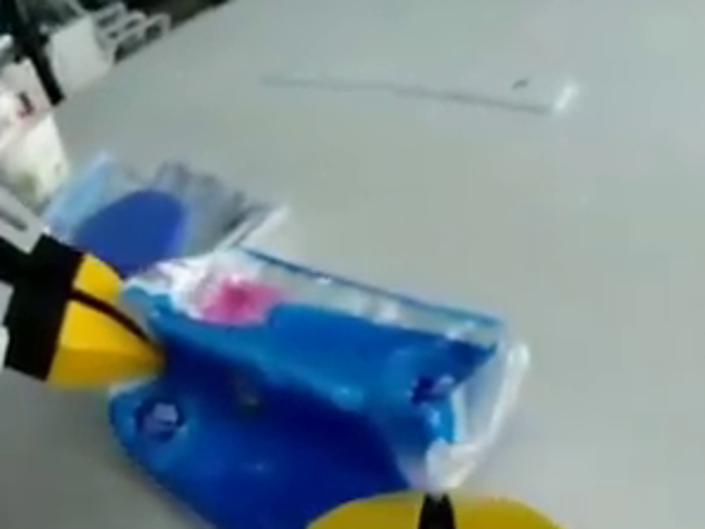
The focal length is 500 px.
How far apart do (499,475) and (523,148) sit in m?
0.21

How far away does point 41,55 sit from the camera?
2.417 ft

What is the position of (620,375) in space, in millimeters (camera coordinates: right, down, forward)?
(103, 44, 173)

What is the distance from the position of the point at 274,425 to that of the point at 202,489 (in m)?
0.04

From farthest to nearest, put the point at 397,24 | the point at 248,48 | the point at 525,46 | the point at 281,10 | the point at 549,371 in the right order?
the point at 281,10
the point at 248,48
the point at 397,24
the point at 525,46
the point at 549,371

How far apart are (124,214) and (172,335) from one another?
7.49 inches

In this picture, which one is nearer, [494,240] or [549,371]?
[549,371]

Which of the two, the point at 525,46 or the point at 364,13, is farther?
the point at 364,13

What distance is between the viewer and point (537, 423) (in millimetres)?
170

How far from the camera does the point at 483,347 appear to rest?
151mm

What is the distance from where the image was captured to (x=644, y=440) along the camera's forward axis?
15.1 centimetres

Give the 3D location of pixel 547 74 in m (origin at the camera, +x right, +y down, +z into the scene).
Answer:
(0.153, -0.155, 0.363)

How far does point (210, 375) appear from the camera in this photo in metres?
0.17

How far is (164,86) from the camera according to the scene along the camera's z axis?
1.854ft

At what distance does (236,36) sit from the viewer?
648mm

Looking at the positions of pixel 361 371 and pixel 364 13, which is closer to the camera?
pixel 361 371

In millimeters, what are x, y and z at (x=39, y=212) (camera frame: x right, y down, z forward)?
(-274, -45, 375)

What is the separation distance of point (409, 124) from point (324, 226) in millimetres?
114

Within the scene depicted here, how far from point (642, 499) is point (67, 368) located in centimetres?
20.1

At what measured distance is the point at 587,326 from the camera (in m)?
0.19

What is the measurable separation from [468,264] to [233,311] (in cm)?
11.1

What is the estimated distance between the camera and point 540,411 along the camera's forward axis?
0.17m

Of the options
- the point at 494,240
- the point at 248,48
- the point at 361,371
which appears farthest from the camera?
the point at 248,48
